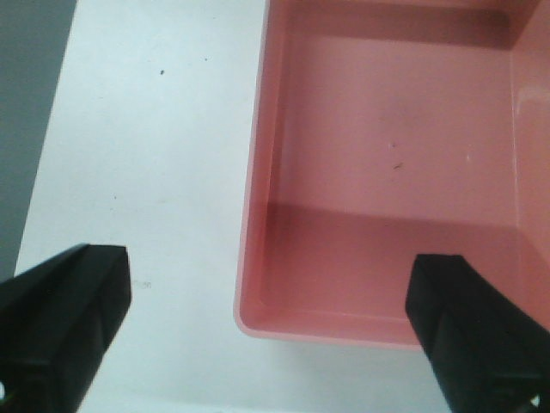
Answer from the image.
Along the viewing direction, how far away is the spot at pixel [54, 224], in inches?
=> Roughly 14.3 inches from the viewpoint.
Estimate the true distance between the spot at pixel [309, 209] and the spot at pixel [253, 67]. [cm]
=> Around 14.0 centimeters, point to point.
